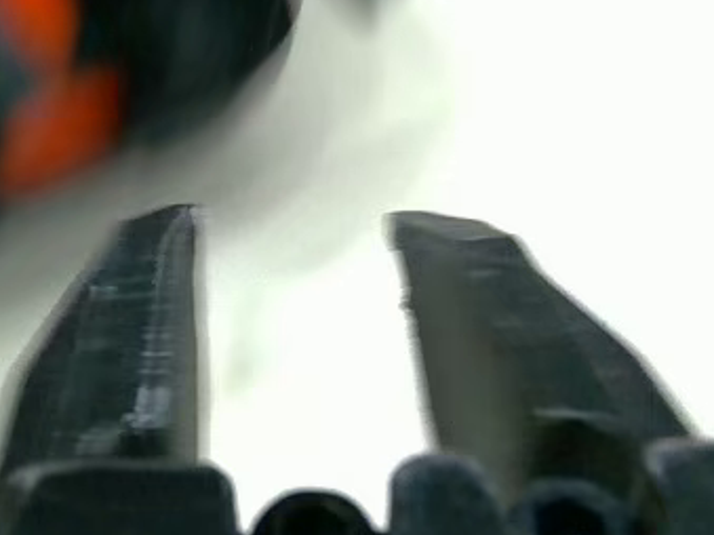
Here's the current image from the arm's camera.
The depth of the spot at 371,148 is 16.0cm.
Looking through the camera, the spot at 557,418 is about 7.2cm away.
Between the spot at 85,437 and the spot at 251,41, the lens is nearest to the spot at 85,437.
Depth comparison of the spot at 119,150 and the spot at 53,359: the farther is the spot at 119,150.
Seen from the camera, the spot at 567,348 lies at a depth of 7.7cm.
